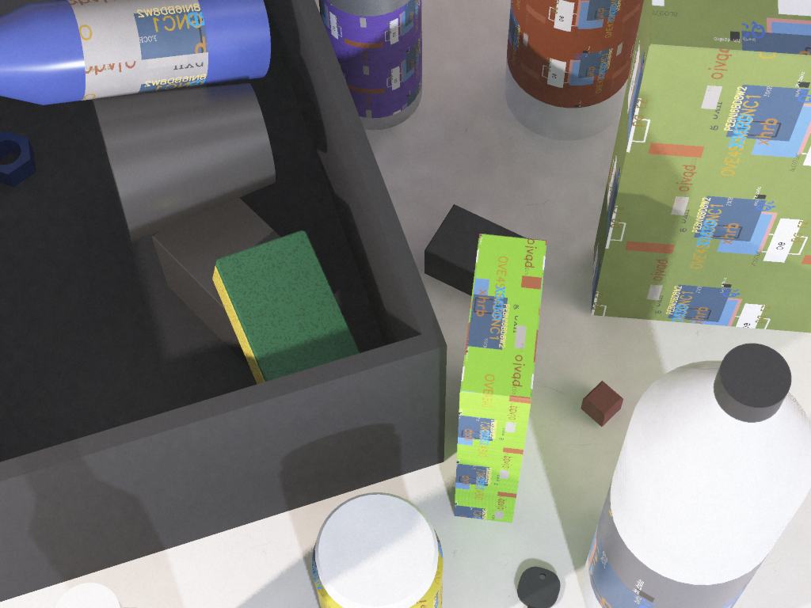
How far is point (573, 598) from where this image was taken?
0.890 metres

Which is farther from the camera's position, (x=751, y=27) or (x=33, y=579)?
(x=33, y=579)

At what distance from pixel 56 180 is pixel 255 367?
0.253 m

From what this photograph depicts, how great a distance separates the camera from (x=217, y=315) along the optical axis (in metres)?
0.931

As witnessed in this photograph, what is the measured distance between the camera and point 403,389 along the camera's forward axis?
0.812 meters

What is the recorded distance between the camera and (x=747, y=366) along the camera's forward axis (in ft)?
2.026

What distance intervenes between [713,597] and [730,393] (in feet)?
0.609

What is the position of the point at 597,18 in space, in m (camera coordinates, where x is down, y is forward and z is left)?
(-0.180, 0.922, -0.121)

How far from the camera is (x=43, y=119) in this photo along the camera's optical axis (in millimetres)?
1054

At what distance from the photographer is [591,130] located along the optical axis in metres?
1.037

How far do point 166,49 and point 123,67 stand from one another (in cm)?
2.8

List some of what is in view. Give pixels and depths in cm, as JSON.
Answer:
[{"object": "sponge", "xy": [283, 307], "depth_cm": 87.5}, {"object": "cup", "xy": [184, 152], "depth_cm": 87.5}]

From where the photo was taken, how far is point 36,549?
84.1 cm

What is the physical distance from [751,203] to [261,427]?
0.305 meters

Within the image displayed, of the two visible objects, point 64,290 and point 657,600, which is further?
point 64,290

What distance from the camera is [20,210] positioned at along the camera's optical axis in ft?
3.344

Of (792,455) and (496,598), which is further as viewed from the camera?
(496,598)

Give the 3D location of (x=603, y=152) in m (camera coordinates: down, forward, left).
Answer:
(-0.108, 1.038, -0.140)
